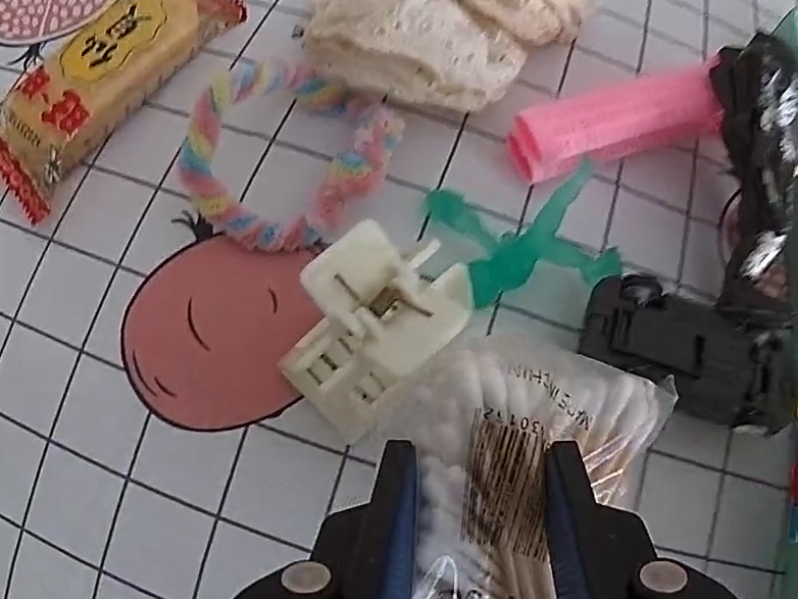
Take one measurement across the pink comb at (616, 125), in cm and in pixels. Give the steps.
Actual span ~ 2.4 cm
Endpoints: (605, 87), (625, 155)
Apparent span = sqrt((625 - 605)**2 + (155 - 87)**2) = 71 px
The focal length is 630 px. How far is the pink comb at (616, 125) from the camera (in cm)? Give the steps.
Depth = focal length * actual span / apparent span = 630 * 2.4 / 71 = 21.3 cm
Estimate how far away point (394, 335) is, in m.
0.142
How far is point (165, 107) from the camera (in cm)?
19.7
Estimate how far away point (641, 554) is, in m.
0.086
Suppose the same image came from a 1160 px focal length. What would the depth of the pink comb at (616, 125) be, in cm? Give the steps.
Depth = focal length * actual span / apparent span = 1160 * 2.4 / 71 = 39.2 cm
